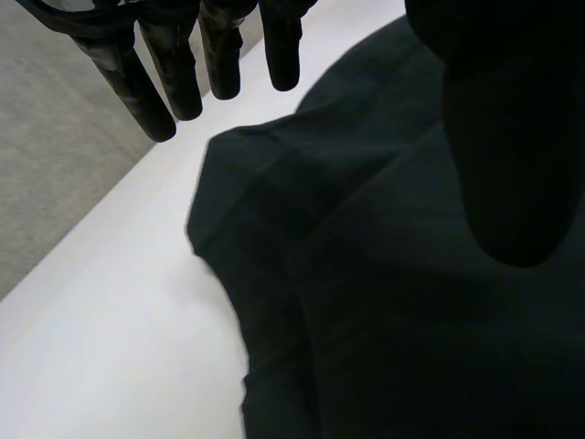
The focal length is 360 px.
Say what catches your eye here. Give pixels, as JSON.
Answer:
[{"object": "cloth", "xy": [384, 303]}]

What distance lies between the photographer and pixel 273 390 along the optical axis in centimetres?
18.0
